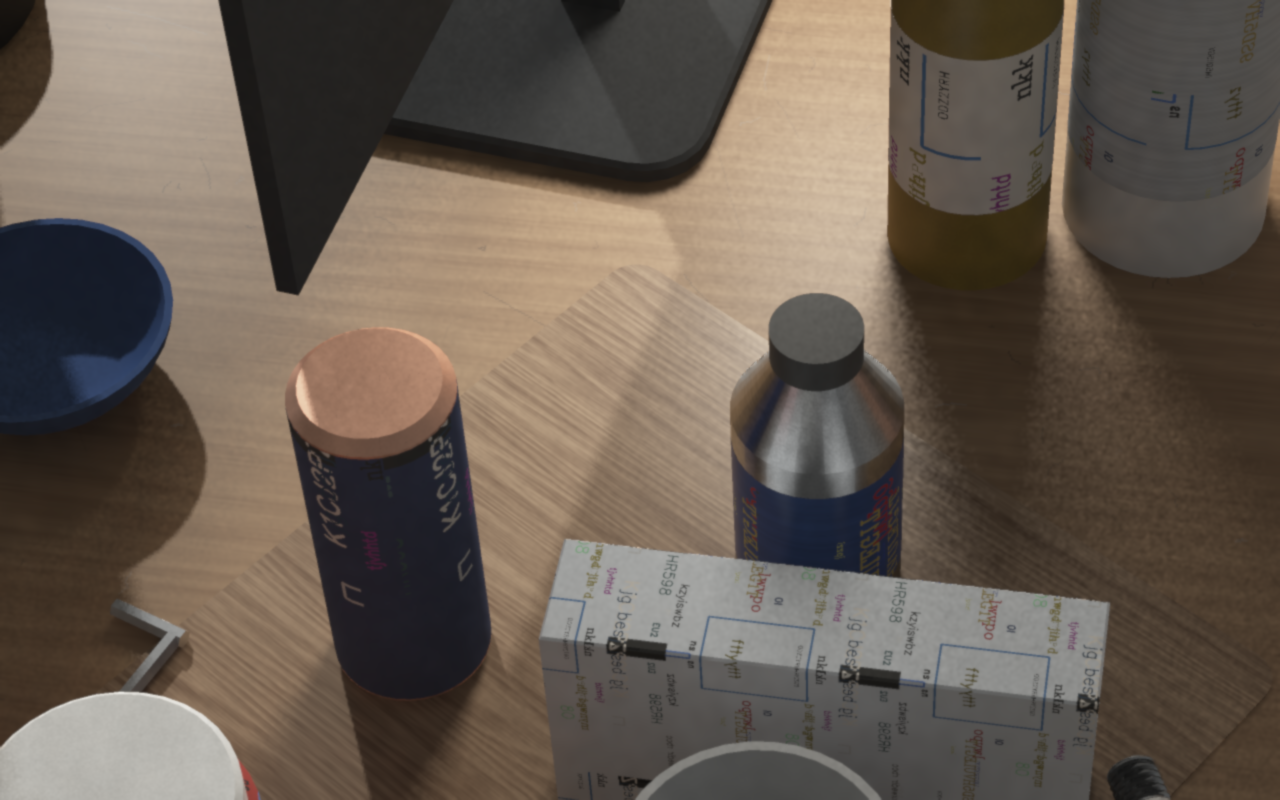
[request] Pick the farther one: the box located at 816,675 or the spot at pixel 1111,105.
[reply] The spot at pixel 1111,105.
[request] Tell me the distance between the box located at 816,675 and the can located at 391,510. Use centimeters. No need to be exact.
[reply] Around 14 centimetres.
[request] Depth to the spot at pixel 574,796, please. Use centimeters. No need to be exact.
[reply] Around 100 centimetres.
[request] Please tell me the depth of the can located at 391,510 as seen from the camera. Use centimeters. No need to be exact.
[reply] Around 96 centimetres.
